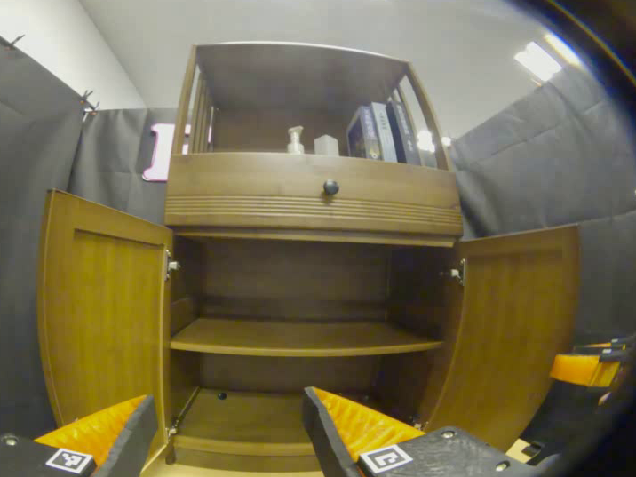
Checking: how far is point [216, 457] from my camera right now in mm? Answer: 368 mm
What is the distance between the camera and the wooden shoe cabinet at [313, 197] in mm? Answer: 454 mm
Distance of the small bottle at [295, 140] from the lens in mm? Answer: 746 mm
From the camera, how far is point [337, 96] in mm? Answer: 787 mm
